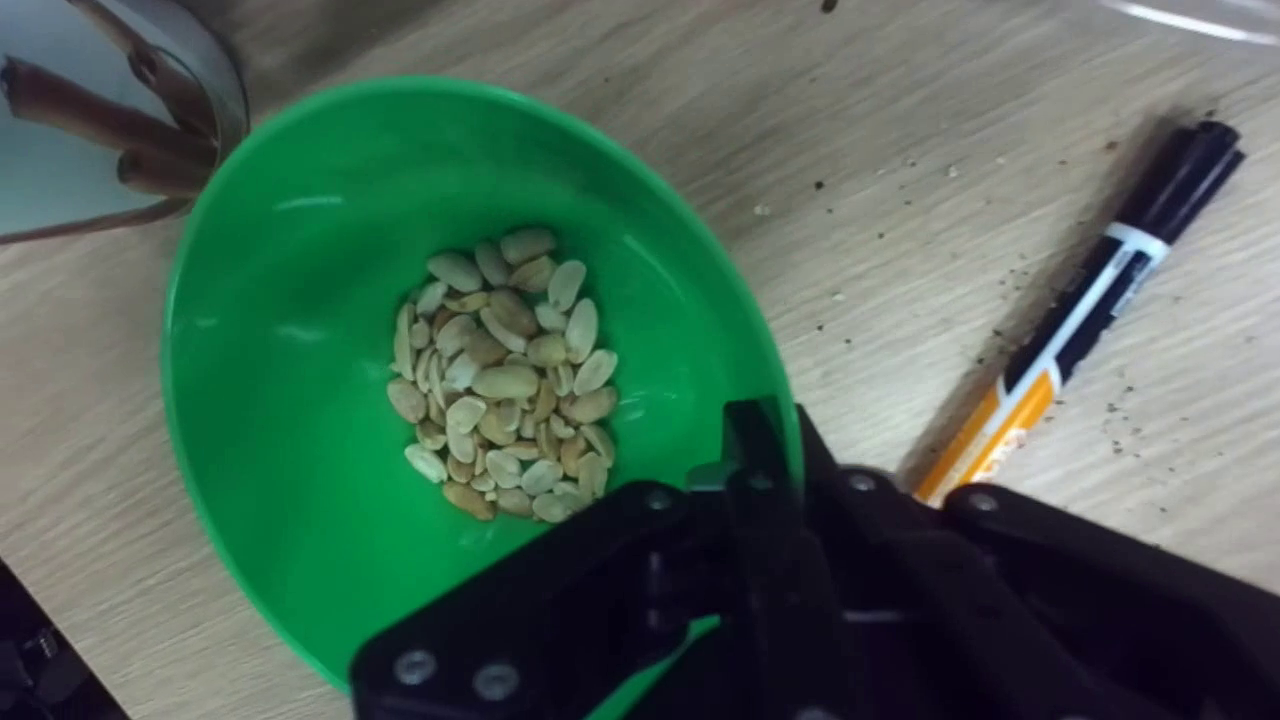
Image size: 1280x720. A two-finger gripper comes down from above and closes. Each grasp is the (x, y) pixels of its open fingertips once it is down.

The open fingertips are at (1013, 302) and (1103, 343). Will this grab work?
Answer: Yes

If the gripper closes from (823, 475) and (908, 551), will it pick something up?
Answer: No

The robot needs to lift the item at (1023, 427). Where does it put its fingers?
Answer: [[1008, 289], [1112, 351]]

